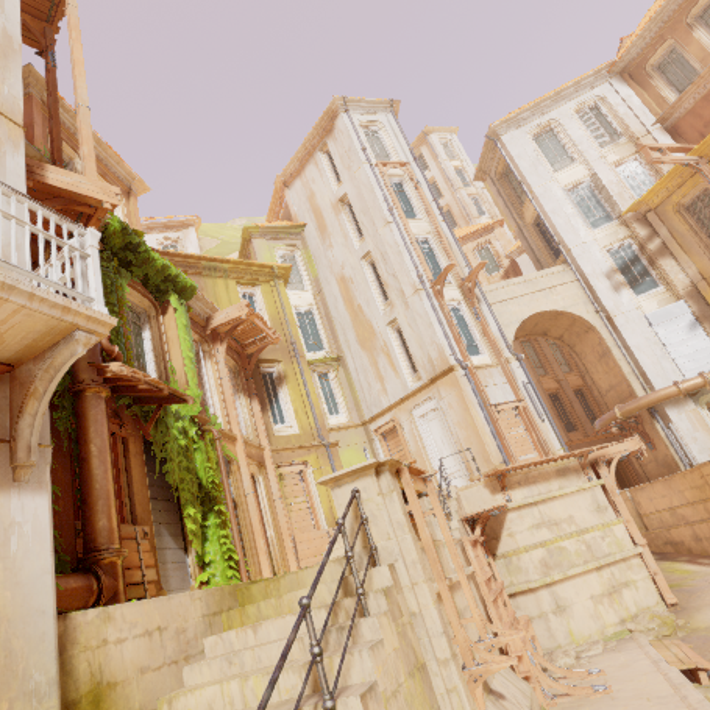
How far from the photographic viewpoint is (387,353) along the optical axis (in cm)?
2333

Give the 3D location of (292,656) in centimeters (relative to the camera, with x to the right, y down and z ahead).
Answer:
(-67, 311, 510)

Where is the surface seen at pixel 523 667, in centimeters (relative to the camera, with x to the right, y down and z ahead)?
(343, 649, 1083)

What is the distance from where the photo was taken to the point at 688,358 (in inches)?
873

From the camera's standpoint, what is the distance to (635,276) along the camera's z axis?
2423 cm

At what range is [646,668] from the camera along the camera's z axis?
11665 mm

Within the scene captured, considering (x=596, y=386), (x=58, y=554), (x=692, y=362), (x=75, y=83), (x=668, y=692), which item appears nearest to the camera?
(x=58, y=554)

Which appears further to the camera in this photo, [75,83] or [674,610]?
[674,610]

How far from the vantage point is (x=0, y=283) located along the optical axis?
365 cm

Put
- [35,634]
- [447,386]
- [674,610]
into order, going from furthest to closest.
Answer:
[447,386] > [674,610] > [35,634]

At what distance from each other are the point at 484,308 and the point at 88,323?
2020 centimetres

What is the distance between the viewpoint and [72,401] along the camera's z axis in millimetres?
8015

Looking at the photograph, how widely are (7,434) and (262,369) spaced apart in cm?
1550

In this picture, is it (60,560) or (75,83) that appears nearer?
(60,560)

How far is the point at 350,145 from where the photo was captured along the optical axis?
25908 mm

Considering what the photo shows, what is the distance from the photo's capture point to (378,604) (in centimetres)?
544

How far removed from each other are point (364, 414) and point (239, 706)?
64.1ft

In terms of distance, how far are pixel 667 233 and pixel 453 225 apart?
2874 centimetres

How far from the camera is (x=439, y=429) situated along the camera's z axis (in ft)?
69.1

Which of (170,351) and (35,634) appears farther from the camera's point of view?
(170,351)

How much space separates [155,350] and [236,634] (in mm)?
8997

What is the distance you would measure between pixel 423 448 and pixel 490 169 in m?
17.8

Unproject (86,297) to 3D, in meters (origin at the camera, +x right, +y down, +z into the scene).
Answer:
(-2.60, -0.56, 4.55)
